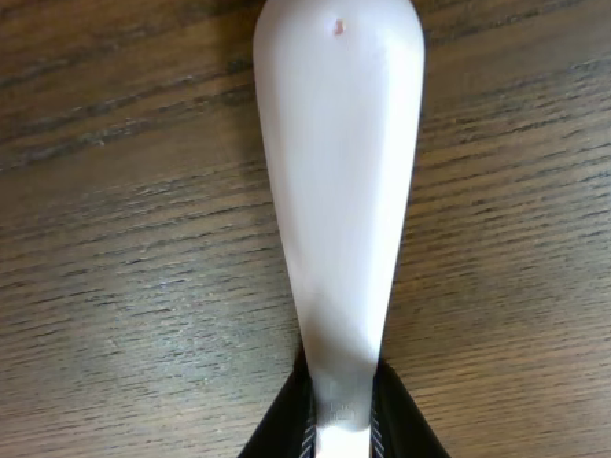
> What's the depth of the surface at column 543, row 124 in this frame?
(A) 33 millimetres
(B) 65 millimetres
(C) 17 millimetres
(B)
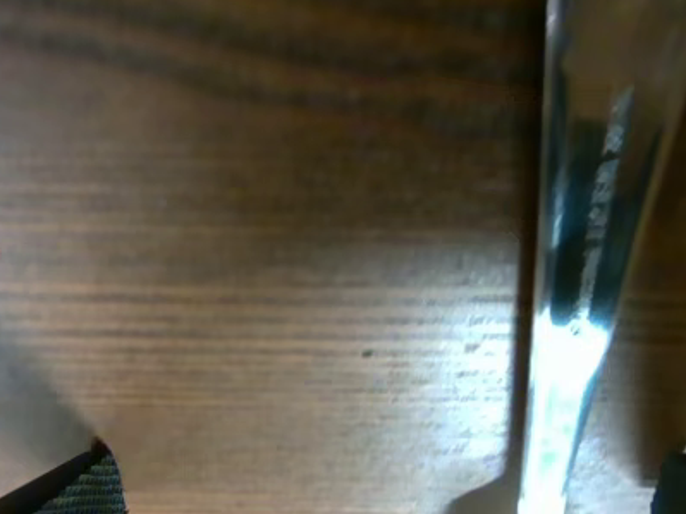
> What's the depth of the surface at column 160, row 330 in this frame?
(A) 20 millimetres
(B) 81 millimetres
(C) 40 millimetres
(B)
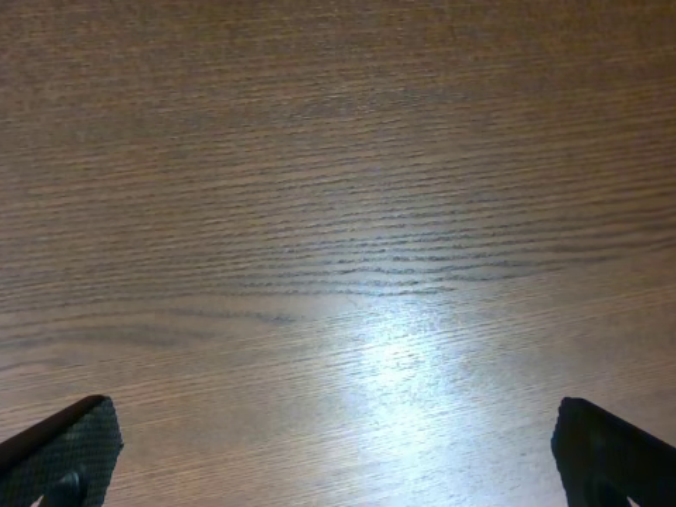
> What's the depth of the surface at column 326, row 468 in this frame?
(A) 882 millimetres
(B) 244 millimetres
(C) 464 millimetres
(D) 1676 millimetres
(B)
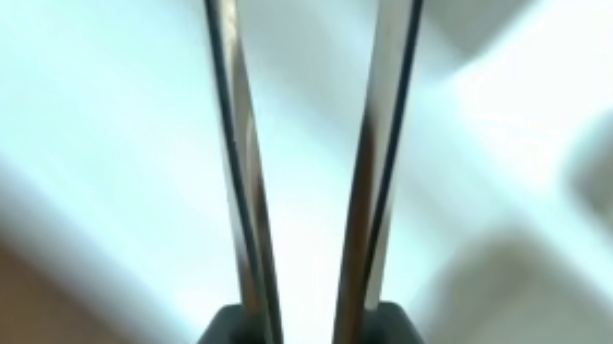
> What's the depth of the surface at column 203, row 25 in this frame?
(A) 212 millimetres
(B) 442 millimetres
(A)
